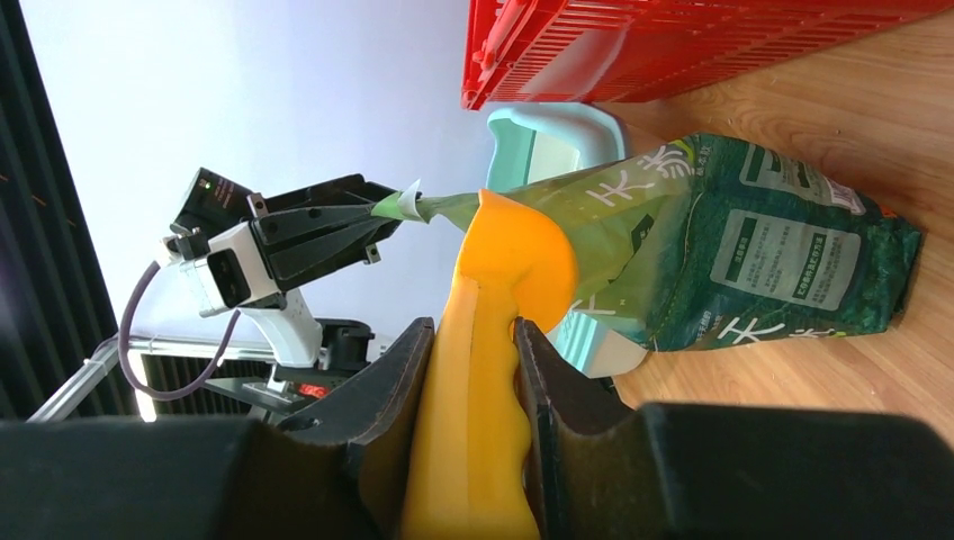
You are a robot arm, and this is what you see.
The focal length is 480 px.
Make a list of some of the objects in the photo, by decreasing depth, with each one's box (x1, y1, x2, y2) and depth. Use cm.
1. light green plastic container: [487, 104, 630, 377], 86.8 cm
2. red plastic basket: [461, 0, 954, 109], 34.2 cm

